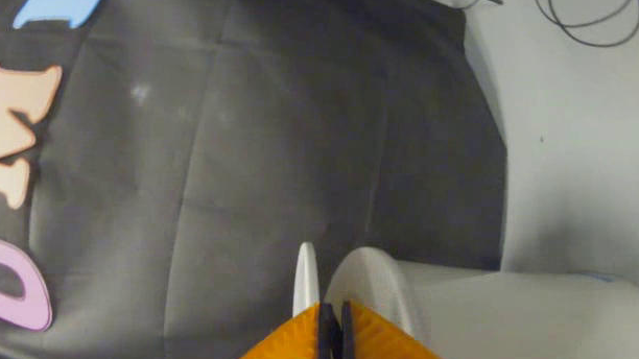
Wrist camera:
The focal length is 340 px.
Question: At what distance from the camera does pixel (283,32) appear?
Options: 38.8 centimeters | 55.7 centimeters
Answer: 55.7 centimeters

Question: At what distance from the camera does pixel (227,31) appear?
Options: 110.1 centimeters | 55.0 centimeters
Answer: 55.0 centimeters

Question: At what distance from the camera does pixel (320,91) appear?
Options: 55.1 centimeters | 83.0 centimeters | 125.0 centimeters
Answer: 55.1 centimeters

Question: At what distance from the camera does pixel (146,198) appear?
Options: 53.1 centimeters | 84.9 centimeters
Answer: 53.1 centimeters

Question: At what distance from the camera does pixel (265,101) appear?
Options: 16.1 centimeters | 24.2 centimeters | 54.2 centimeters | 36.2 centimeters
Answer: 54.2 centimeters

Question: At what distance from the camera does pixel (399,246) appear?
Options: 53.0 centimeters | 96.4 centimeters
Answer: 53.0 centimeters

